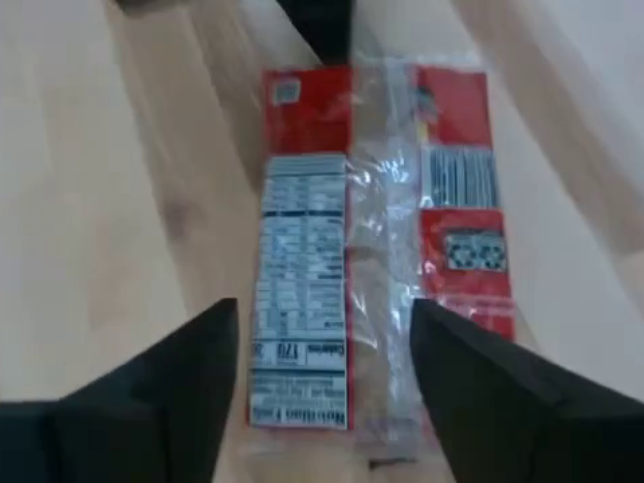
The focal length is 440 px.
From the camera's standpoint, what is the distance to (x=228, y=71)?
0.763 ft

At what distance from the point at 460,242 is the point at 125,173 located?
162 millimetres

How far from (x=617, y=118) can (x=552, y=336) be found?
11.1cm

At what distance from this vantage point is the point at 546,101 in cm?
22.2

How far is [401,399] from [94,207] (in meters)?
0.167

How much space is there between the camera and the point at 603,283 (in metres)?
0.194

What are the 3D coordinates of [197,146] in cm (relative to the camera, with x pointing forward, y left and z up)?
(21.7, 6.3, 4.8)

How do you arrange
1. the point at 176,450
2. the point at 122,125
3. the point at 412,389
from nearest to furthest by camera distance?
the point at 176,450
the point at 412,389
the point at 122,125

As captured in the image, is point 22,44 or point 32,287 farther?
point 22,44

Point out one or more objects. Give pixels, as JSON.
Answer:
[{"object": "bag", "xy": [319, 362]}]

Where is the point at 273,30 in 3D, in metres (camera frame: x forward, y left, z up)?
(0.239, 0.027, 0.117)

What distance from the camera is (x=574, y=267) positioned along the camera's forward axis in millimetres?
196

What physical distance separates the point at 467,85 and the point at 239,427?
188 millimetres

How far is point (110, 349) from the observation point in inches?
7.26

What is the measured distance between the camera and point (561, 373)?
7.2 cm

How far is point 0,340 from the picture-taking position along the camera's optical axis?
18.6cm

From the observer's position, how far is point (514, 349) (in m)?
0.081

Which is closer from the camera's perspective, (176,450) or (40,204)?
(176,450)
